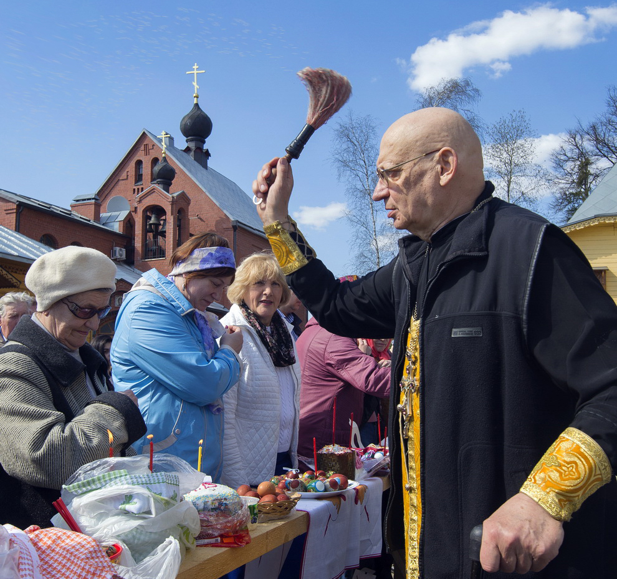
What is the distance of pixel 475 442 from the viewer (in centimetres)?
164

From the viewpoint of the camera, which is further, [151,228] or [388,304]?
[151,228]

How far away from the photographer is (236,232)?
1241 inches

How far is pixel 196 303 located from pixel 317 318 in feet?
3.63

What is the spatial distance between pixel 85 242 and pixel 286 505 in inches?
1018

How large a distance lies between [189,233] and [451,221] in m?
30.4

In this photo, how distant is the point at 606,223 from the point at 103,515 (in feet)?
62.5

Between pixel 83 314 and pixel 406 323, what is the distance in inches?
52.0

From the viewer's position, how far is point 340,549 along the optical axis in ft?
10.2

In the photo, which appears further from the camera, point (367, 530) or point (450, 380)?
point (367, 530)

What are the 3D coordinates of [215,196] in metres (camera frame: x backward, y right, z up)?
(-32.97, -5.27, 5.27)

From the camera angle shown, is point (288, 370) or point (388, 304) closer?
point (388, 304)

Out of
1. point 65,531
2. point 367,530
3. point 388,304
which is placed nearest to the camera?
point 65,531

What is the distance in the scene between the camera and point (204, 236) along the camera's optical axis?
3.40m

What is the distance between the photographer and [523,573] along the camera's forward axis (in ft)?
4.47

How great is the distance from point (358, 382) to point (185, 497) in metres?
2.12

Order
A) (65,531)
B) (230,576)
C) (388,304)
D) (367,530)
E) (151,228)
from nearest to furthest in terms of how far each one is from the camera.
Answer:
(65,531)
(388,304)
(230,576)
(367,530)
(151,228)

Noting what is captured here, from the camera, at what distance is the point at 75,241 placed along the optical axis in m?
25.5

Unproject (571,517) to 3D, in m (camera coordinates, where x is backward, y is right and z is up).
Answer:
(-1.56, 0.71, -0.61)

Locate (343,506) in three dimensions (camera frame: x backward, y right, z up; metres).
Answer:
(-3.16, 0.19, -1.18)

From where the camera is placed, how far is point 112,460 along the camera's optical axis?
1927 millimetres

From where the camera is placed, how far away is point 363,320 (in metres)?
2.36

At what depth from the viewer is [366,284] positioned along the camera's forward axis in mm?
2363
